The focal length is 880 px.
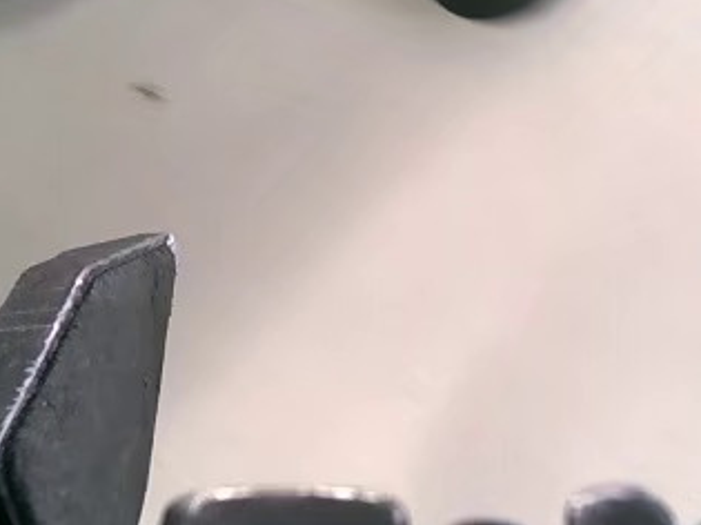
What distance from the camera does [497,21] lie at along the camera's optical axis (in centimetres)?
23.8

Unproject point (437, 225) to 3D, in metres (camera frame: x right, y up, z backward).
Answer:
(0.021, 0.009, -0.213)

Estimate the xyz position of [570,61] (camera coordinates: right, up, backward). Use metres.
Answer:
(0.059, 0.054, -0.234)

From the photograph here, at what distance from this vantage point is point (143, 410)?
0.09m

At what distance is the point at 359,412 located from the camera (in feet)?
0.64

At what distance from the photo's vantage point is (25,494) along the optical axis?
0.203 feet

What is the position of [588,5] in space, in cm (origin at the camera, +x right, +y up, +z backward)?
(6.6, 7.1, -24.1)

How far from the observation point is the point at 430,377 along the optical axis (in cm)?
19.7

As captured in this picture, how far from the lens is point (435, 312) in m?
0.20

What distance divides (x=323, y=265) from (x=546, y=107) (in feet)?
0.24

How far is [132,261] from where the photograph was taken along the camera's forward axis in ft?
0.29

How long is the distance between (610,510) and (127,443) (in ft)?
0.15

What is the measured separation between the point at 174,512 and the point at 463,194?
17.1 cm

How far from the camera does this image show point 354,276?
0.680 feet

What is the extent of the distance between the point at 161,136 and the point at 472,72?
82mm

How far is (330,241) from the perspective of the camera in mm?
211
